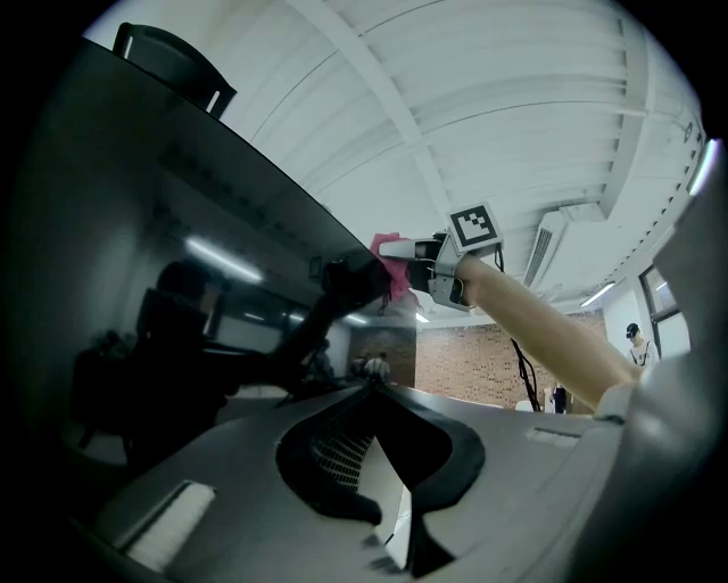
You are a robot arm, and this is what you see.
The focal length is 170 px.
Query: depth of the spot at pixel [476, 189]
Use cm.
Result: 118.0
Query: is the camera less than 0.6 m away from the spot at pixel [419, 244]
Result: yes
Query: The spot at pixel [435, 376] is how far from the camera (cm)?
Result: 395.5
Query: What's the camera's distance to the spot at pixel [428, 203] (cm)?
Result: 144.8
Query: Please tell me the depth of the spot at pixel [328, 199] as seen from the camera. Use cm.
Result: 153.4
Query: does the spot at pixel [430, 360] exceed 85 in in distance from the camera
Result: yes
